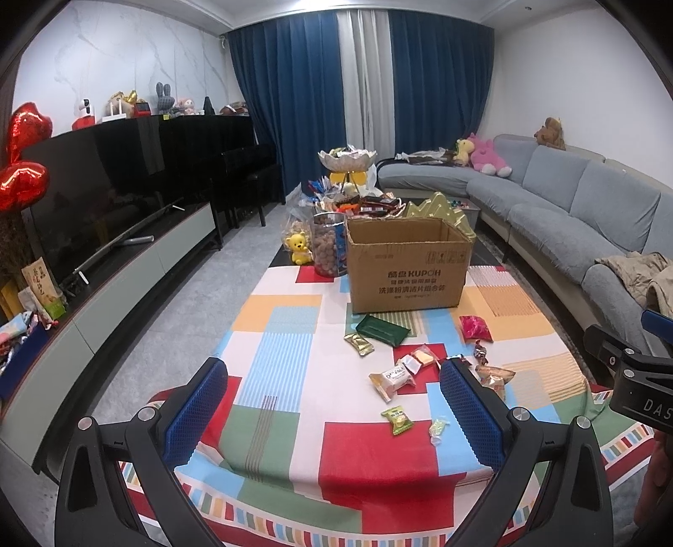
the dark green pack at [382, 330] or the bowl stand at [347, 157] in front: the dark green pack
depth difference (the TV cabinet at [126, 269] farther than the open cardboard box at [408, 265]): 48.5 cm
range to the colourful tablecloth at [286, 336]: 48.2 cm
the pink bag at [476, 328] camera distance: 41.3 cm
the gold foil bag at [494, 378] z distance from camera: 30.7 cm
